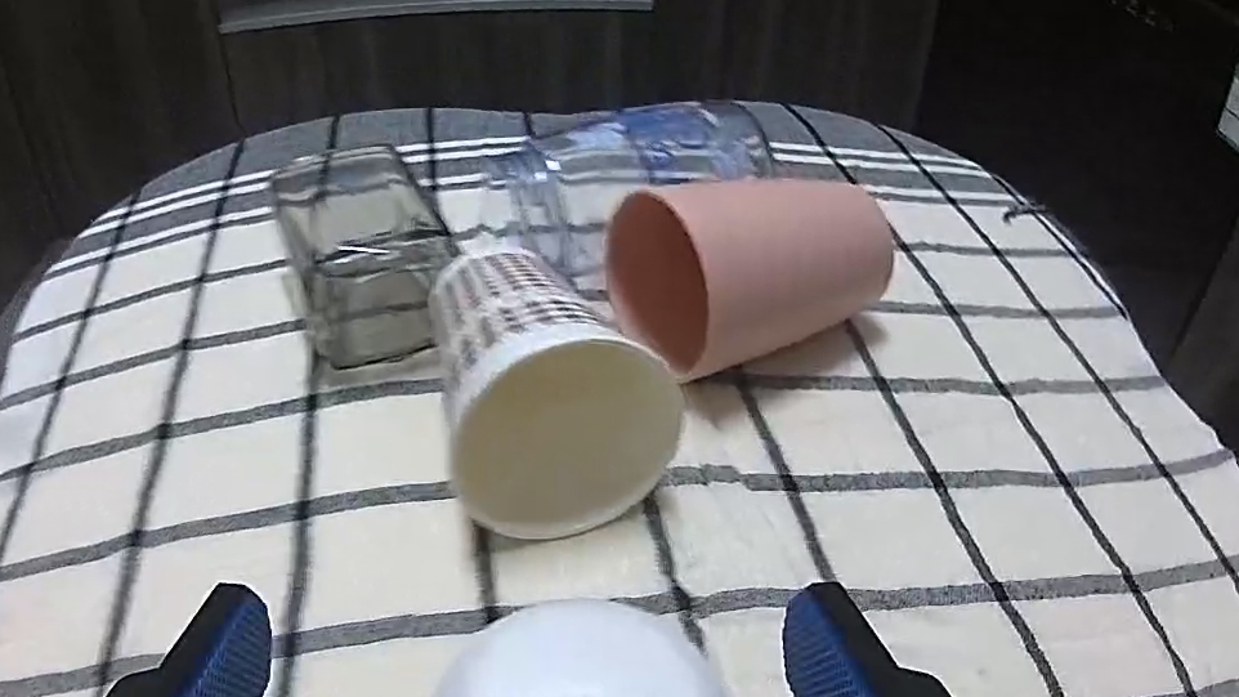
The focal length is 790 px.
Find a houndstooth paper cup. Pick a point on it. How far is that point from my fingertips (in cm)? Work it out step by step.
Where the fingertips would meet: pixel (527, 591), depth: about 13.1 cm
Houndstooth paper cup: pixel (568, 414), depth: about 22.6 cm
Ahead = object depth - fingertip depth = 22.6 - 13.1 = 9.5 cm
Right of the fingertips: about 1.2 cm
Down from the fingertips: about -2.7 cm
Distance = sqrt(ahead^2 + right^2 + down^2) = sqrt(9.5^2 + 1.2^2 + (-2.7)^2) = 9.9 cm
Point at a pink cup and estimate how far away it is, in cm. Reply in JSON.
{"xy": [725, 275], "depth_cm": 26.1}
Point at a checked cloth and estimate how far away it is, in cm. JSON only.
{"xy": [983, 455], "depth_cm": 27.1}
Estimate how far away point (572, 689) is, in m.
0.143
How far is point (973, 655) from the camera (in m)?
0.209
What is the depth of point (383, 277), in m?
0.288
